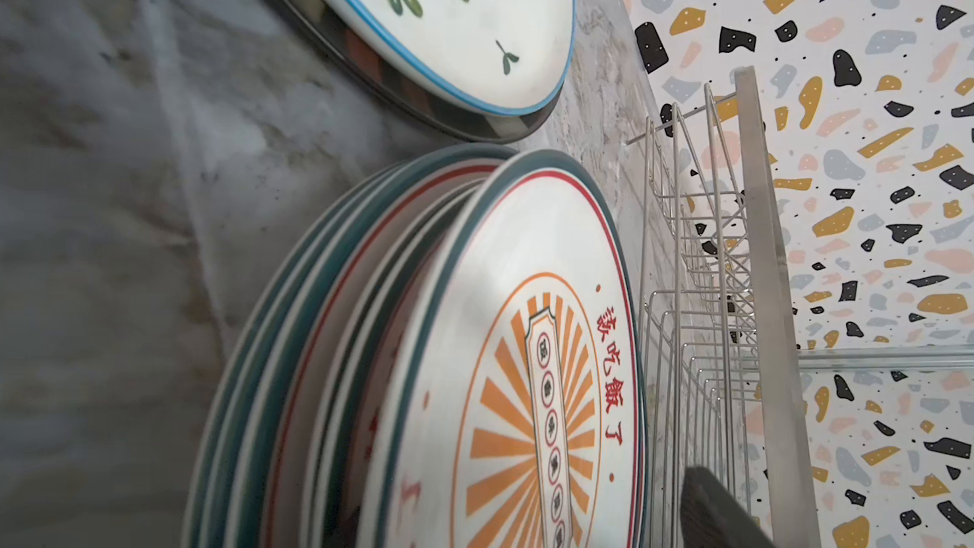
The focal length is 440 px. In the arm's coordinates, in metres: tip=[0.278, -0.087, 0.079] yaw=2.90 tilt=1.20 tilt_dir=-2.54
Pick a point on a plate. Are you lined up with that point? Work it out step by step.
Plate: pixel (501, 515)
Going straight down, the gripper lands at: (454, 493)
Gap right in the picture ~ 0.029 m
Gap up in the picture ~ -0.010 m
Picture right, in the arm's axes = (cos(yaw), sin(yaw)) = (cos(2.90), sin(2.90)) = (-0.971, 0.239)
Picture up, in the arm's axes = (-sin(yaw), cos(yaw)) = (-0.239, -0.971)
Move = gap right * picture right + gap up * picture up = 0.029 * (-0.971, 0.239) + (-0.010) * (-0.239, -0.971) = (-0.026, 0.017) m
Target = tip + move = (0.278, -0.087) + (-0.026, 0.017) = (0.252, -0.070) m
Length of the move = sqrt((-0.026)**2 + 0.017**2) = 0.031 m
Lined up (within 0.02 m)? 0.031 >= 0.02, so no
